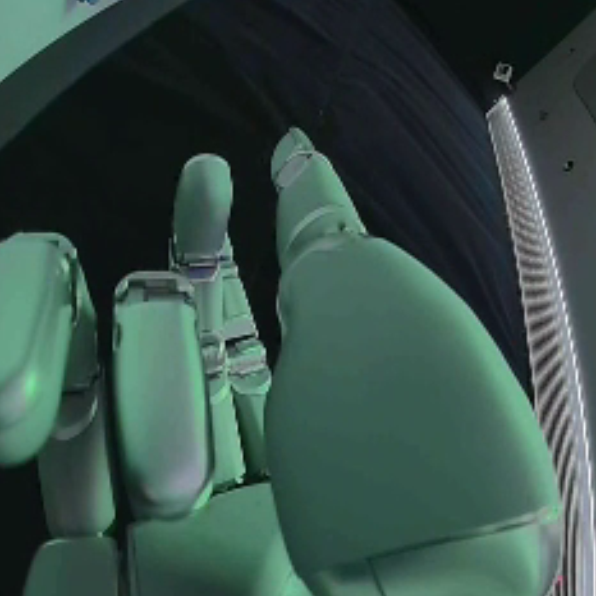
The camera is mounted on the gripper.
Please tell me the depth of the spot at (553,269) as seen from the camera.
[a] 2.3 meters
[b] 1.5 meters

b

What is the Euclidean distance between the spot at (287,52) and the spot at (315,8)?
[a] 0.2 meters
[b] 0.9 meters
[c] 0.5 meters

c

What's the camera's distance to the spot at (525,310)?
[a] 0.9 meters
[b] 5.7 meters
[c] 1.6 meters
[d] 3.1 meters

c

